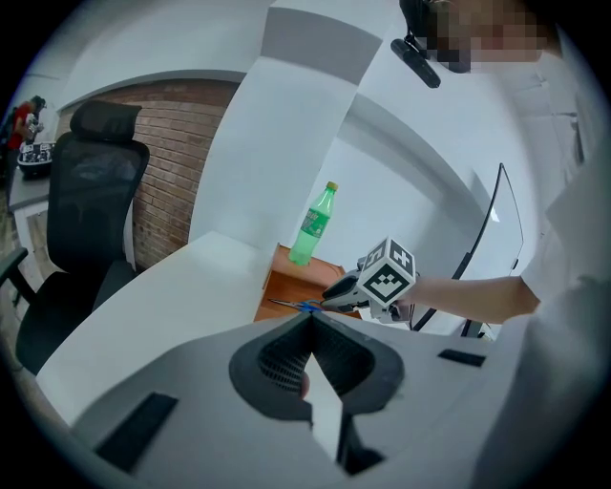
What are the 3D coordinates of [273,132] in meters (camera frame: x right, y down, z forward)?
(-0.110, -0.365, 0.406)

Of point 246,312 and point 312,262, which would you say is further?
point 312,262

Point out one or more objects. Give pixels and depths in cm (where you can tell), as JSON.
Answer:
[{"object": "scissors", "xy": [301, 307], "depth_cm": 33.1}, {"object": "black office chair", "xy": [91, 211]}]

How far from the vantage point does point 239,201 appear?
0.474 metres

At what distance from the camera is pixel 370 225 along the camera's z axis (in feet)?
2.323

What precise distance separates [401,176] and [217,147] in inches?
32.90

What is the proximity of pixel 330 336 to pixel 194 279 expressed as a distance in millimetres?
320

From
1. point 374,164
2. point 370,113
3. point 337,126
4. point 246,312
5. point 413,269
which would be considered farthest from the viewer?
point 374,164

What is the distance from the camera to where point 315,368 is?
205 mm

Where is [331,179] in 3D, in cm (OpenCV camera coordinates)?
(11.6, -28.9, 62.8)

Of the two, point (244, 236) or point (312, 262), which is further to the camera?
point (244, 236)

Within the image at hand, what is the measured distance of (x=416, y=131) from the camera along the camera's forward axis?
0.424 m

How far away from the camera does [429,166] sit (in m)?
0.601

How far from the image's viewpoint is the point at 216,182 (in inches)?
17.67

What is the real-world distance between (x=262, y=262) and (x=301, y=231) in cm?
18.1

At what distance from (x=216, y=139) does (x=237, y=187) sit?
0.655ft

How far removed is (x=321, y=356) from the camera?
0.300 feet

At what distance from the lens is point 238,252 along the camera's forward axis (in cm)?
44.1
